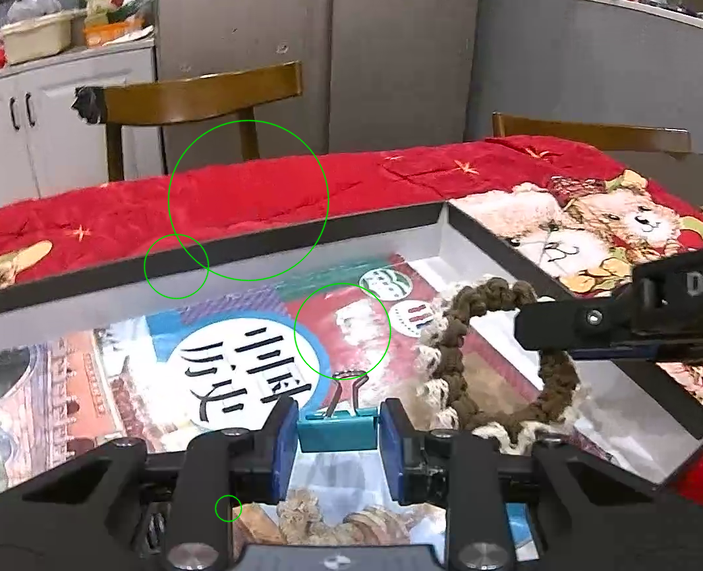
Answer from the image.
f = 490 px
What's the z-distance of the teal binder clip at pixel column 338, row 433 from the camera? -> 14.1 centimeters
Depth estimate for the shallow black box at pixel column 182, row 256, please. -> 25.1 centimeters
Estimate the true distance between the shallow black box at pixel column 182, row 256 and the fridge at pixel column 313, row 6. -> 112.8 centimeters
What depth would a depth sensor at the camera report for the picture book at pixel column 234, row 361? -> 22.8 centimeters
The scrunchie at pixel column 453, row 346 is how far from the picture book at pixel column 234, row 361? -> 10.3 centimeters
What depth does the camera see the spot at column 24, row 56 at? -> 121.2 centimeters
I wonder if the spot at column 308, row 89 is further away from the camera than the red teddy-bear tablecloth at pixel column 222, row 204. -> Yes
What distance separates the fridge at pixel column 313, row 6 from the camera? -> 112.9 centimeters
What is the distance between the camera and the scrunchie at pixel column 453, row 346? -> 19.2 centimeters
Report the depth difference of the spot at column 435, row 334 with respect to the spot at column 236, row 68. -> -95.4 centimeters
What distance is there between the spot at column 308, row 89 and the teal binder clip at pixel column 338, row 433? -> 125.6 centimeters
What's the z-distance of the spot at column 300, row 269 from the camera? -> 28.1 centimeters
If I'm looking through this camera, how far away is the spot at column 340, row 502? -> 16.9 centimeters
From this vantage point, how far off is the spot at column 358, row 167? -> 46.2 centimeters
